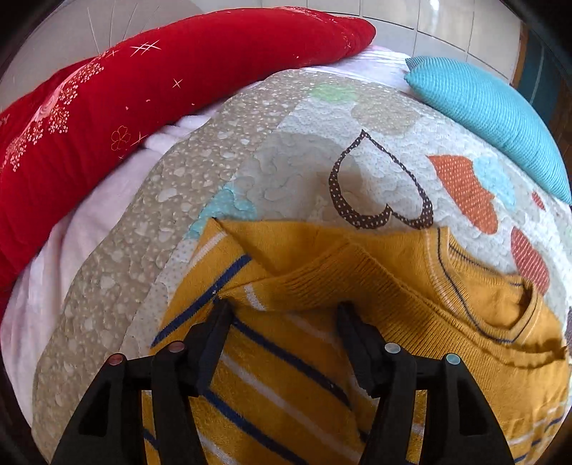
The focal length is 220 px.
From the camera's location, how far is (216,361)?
8.3 centimetres

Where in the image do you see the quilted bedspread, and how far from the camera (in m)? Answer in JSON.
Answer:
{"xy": [286, 171], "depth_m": 0.187}

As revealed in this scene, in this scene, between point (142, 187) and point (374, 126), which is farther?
point (374, 126)

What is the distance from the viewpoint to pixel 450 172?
0.19 m

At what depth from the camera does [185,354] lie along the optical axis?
0.231ft

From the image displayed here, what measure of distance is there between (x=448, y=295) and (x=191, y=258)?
0.563 feet

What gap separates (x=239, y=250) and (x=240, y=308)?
0.110 ft

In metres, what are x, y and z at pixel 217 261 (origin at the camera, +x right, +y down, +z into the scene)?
(-0.038, 0.008, 0.125)

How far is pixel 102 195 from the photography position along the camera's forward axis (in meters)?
0.20

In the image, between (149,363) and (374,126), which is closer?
(149,363)

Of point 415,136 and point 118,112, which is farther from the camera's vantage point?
point 415,136

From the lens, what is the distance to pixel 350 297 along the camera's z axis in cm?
10.8

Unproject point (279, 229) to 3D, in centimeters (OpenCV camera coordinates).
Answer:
(-0.1, -1.2, 14.0)

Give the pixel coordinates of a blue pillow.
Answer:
[493,118]

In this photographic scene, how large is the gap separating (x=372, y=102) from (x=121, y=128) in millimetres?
338

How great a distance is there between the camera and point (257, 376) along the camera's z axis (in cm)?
9.6

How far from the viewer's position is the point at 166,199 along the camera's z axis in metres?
0.17

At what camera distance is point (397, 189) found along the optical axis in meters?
0.18
